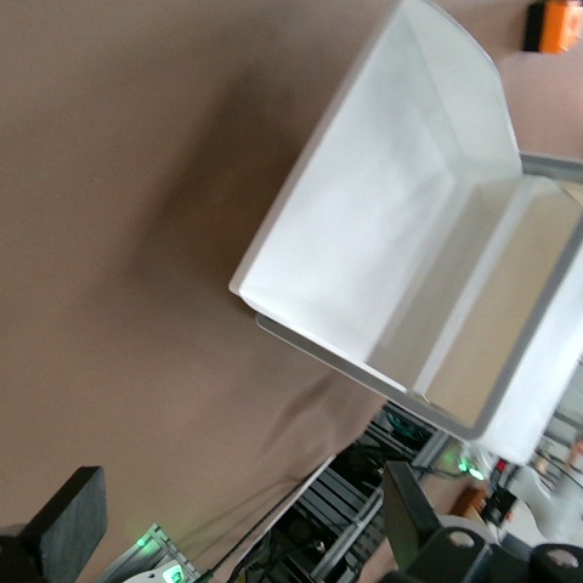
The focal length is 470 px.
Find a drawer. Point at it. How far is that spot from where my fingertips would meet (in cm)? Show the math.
Where the fingertips would meet: at (247, 474), depth ≈ 16.4 cm
Drawer: at (394, 230), depth ≈ 46.3 cm
Ahead = object depth - fingertip depth = 46.3 - 16.4 = 29.9 cm
Right of the fingertips ≈ 12.5 cm
Down from the fingertips ≈ -12.8 cm
Distance = √(ahead² + right² + down²) = √(29.9² + 12.5² + (-12.8)²) = 34.8 cm
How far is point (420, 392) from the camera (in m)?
0.45
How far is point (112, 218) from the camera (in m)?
0.40
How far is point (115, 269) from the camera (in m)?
0.42
